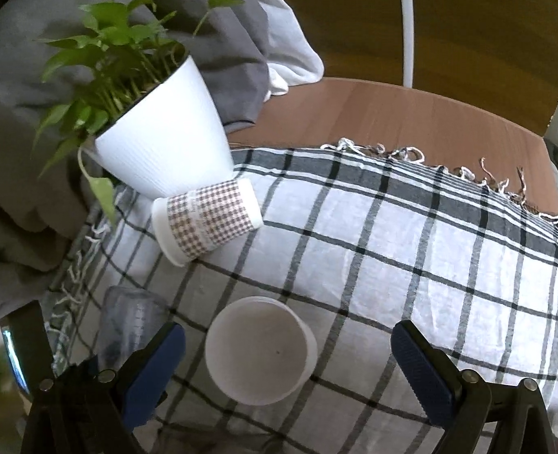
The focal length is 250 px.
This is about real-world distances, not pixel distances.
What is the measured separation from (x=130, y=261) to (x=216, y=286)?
5.75 inches

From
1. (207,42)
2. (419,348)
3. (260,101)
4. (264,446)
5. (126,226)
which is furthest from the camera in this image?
(260,101)

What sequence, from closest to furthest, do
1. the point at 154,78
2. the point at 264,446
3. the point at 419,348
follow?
the point at 419,348 → the point at 264,446 → the point at 154,78

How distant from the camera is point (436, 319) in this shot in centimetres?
16.3

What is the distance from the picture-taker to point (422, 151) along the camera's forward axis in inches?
9.87

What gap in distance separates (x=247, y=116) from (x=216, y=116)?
0.094 metres

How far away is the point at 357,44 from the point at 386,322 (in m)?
0.379

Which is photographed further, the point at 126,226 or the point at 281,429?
the point at 126,226

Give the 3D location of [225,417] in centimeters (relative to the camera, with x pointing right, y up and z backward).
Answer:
(-4.9, -16.4, -16.9)

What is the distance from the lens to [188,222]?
20.8cm

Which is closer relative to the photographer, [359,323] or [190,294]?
[359,323]

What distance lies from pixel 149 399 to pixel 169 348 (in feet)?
0.081

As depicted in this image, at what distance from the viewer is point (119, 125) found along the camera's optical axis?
15.6 cm

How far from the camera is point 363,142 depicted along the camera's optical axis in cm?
27.9

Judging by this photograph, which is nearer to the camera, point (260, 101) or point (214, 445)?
point (214, 445)

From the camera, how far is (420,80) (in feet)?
0.966

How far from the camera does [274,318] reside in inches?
5.65

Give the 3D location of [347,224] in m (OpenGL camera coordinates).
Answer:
(0.063, 0.002, -0.227)

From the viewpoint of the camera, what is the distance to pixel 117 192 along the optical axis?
0.330m

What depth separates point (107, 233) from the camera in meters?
0.317

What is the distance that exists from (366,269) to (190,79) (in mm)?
229

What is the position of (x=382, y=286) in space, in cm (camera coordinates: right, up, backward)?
(8.5, -4.8, -19.1)
